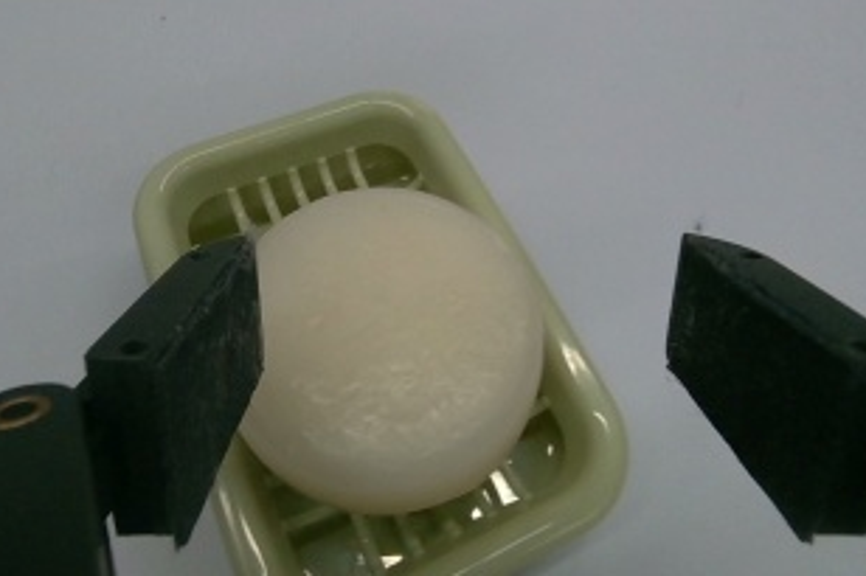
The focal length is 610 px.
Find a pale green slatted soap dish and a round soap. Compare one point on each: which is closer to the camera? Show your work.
Pale green slatted soap dish: at (366, 141), depth ~ 17.3 cm
Round soap: at (386, 414), depth ~ 11.1 cm
Comparison: 11.1 < 17.3
Answer: round soap
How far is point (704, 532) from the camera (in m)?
0.149
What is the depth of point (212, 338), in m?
0.077
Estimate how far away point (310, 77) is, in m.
0.214
